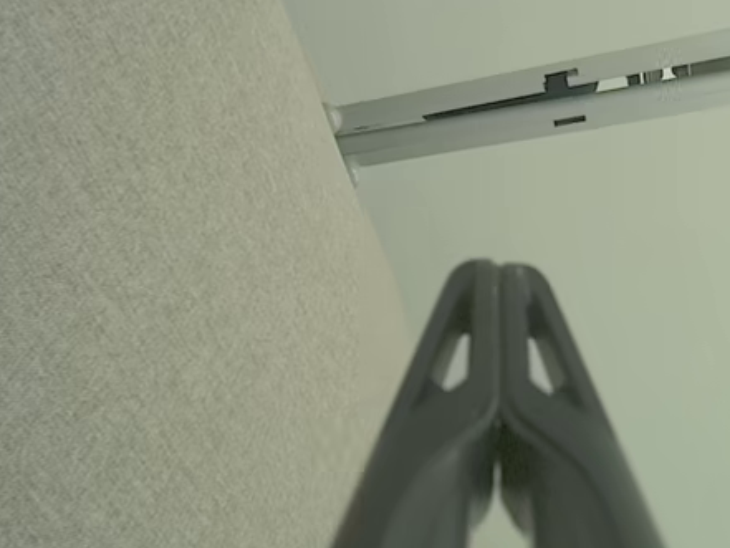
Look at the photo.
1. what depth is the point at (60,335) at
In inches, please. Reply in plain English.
From the viewpoint of this photo, the point at (60,335) is 9.5 in away.
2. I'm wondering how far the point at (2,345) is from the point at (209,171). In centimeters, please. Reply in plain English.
The distance separating the point at (209,171) and the point at (2,345) is roughly 12.6 cm.
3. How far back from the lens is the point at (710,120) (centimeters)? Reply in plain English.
The point at (710,120) appears at a camera distance of 74.0 cm.
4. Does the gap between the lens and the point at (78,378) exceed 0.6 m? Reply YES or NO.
NO
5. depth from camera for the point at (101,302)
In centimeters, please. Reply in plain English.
The z-distance from the camera to the point at (101,302) is 25.9 cm.
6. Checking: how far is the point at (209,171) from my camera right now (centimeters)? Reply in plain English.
Looking through the camera, the point at (209,171) is about 32.9 cm away.
